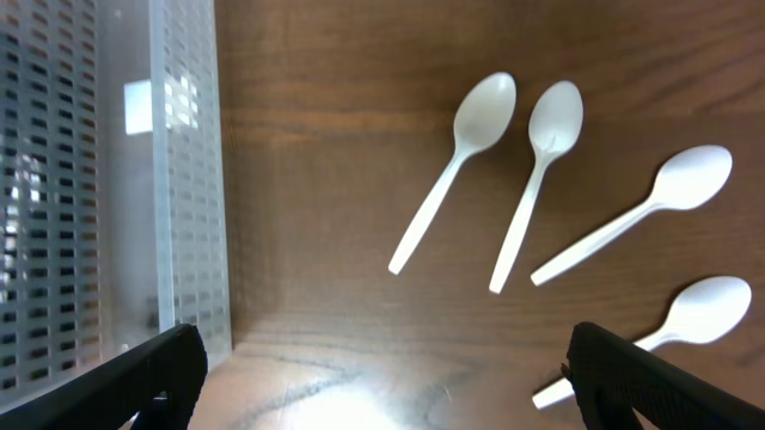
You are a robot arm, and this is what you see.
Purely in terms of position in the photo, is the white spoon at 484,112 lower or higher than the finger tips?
In the photo, the white spoon at 484,112 appears higher than the finger tips.
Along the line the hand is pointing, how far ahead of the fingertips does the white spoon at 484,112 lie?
The axial distance from the jaws to the white spoon at 484,112 is 22.1 cm.
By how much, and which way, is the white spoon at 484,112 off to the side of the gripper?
The left-right offset of the white spoon at 484,112 with respect to the end effector is 7.7 cm to the right.
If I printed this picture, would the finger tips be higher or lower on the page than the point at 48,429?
In the picture, the finger tips appear higher than the point at 48,429.
